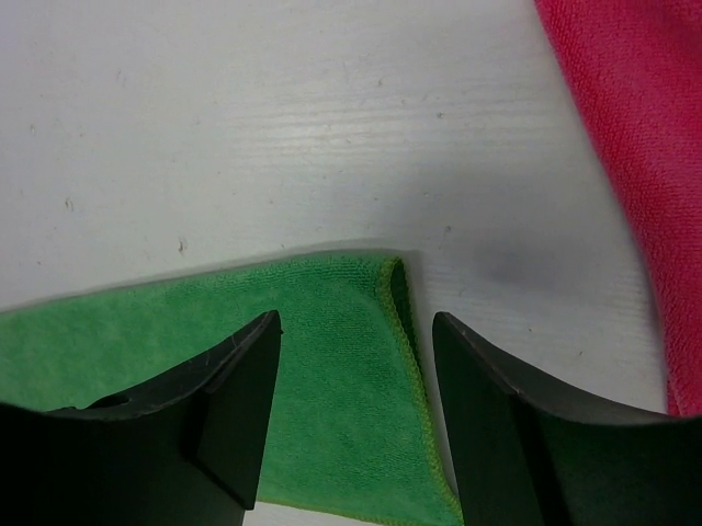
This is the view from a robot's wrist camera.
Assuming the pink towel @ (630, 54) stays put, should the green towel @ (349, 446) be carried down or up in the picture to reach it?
up
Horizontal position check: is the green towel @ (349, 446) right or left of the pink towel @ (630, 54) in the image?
left
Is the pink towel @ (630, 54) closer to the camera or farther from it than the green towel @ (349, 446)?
closer
